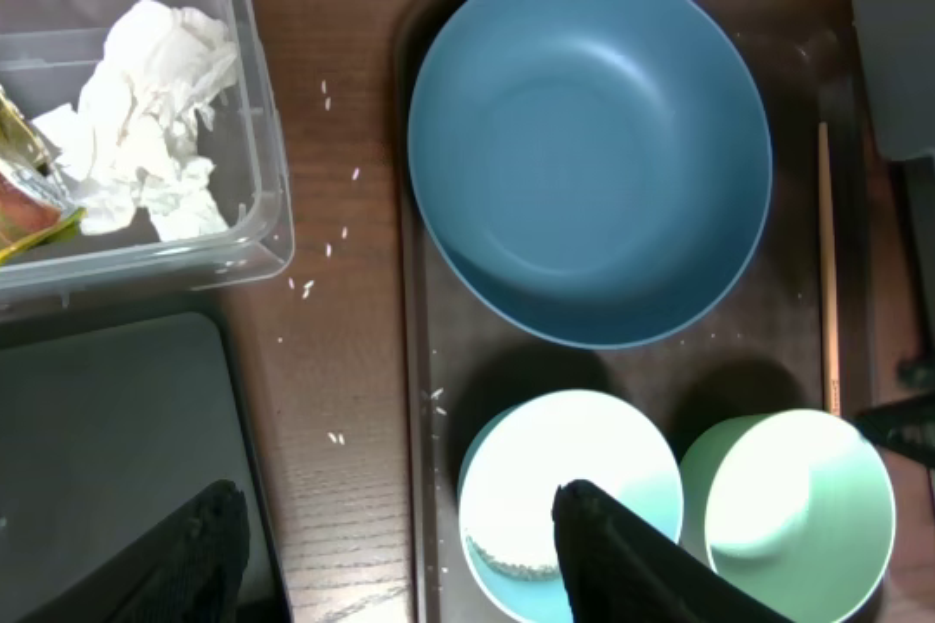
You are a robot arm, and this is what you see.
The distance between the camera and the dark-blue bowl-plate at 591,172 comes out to 333 mm.
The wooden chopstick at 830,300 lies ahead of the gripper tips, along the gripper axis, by 252 mm.
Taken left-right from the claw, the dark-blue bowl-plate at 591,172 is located 115 mm right.
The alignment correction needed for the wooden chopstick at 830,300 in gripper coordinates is 276 mm right and 77 mm down.
